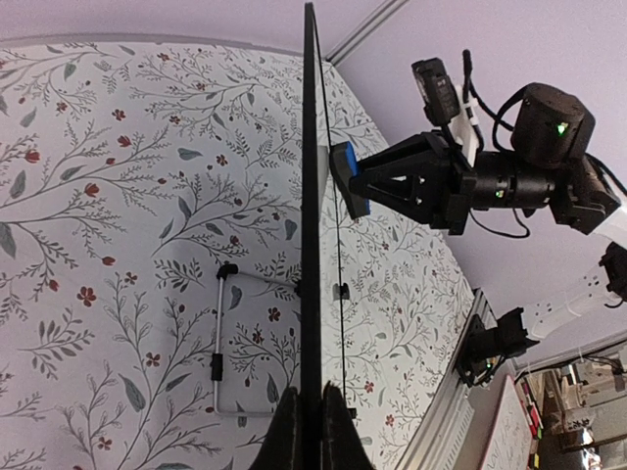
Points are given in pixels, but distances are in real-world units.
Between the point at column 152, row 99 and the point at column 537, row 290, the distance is 90.4 cm.
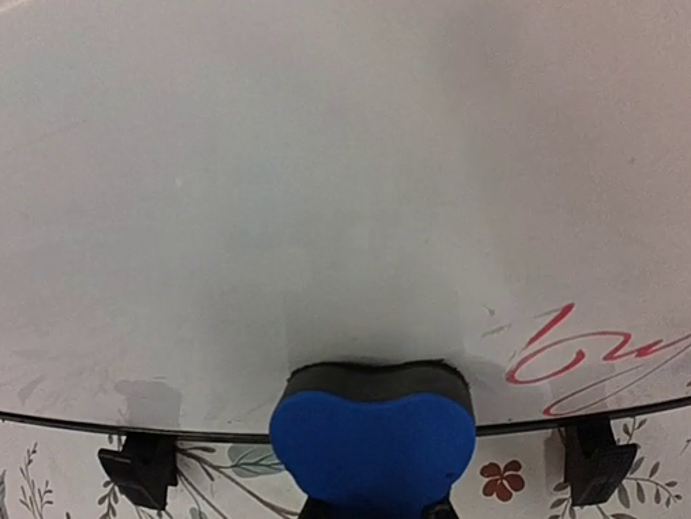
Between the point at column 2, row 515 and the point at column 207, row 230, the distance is 20.5 cm.
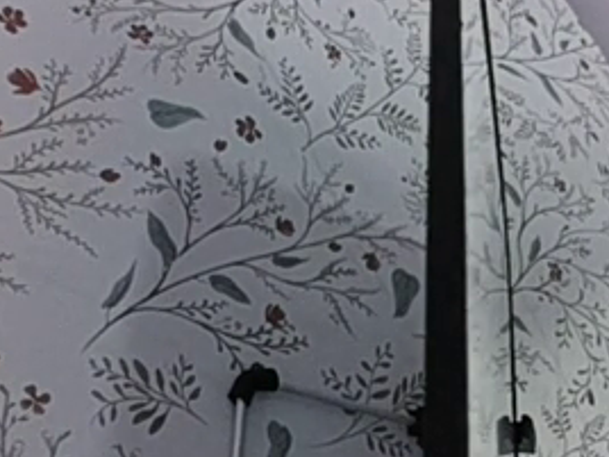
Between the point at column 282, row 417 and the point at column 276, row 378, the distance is 1.8 cm.
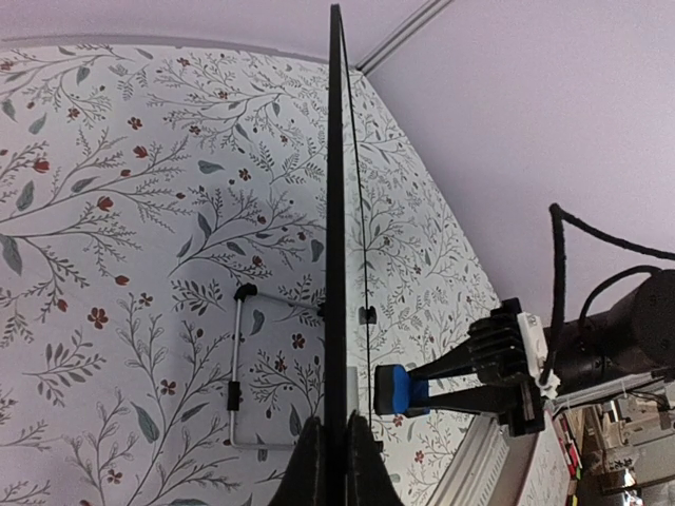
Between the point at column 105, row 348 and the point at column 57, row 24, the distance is 38.6 cm.
